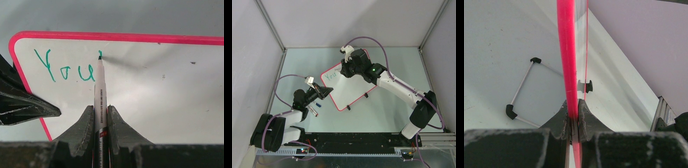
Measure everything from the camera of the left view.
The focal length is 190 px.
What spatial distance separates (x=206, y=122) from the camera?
8.65 inches

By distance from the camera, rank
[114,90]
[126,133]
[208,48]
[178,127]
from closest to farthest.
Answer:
[126,133] < [208,48] < [114,90] < [178,127]

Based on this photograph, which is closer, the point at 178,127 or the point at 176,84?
the point at 176,84

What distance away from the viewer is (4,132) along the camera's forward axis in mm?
411

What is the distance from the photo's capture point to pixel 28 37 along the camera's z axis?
0.596 feet

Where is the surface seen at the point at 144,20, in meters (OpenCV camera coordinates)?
(0.071, -0.140, 0.415)

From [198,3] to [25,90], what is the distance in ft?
1.27

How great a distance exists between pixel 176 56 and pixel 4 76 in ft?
0.67

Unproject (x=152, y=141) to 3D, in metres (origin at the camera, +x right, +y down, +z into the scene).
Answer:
(0.056, 0.079, 0.258)

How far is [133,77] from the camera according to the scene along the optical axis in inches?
7.70

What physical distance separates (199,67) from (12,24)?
0.46 m

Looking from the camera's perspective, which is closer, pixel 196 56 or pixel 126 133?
pixel 126 133

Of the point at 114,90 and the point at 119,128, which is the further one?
the point at 114,90

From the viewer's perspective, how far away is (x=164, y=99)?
0.684 feet

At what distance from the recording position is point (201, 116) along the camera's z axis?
8.47 inches

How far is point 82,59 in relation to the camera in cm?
19.1

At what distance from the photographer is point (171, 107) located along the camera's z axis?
21.5 cm

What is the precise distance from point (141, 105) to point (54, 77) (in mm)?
107

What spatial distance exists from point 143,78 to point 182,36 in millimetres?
54

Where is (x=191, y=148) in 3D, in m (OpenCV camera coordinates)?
(0.014, 0.012, 0.034)

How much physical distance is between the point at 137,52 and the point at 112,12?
0.947 ft

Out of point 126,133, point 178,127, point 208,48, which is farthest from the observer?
point 178,127

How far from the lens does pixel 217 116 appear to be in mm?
212
